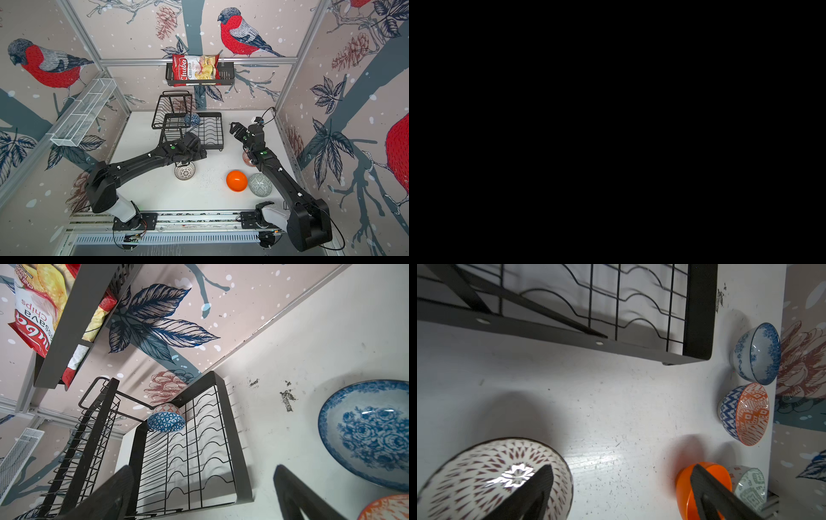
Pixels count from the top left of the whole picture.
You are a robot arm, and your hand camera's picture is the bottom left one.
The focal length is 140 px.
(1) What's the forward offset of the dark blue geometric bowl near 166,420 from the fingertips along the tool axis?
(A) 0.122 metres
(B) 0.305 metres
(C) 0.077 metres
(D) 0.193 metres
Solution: (B) 0.305 metres
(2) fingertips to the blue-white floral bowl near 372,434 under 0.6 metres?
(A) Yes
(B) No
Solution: (A) Yes
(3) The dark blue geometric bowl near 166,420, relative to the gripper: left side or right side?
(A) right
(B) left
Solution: (B) left
